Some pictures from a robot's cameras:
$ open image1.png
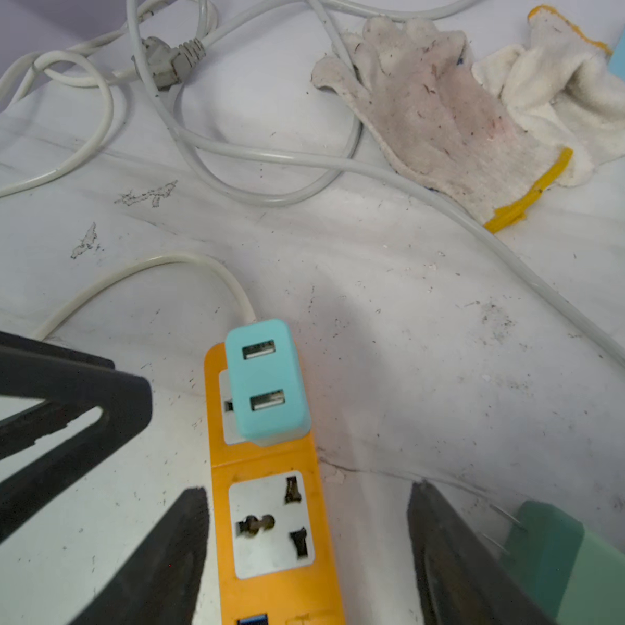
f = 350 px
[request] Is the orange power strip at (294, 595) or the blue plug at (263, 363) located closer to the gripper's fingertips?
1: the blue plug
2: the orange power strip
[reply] 1
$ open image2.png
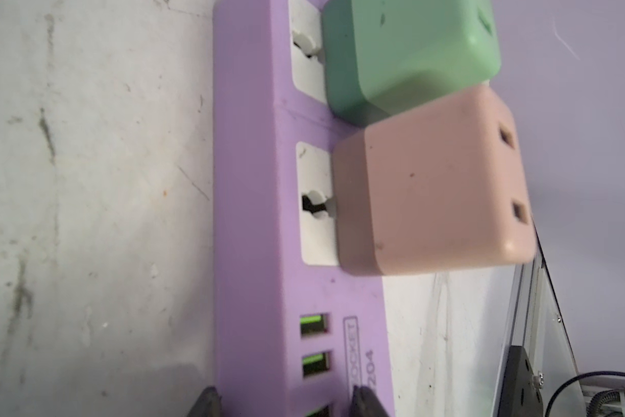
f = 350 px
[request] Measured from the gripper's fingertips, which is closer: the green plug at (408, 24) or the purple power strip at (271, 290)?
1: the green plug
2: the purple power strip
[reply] 2
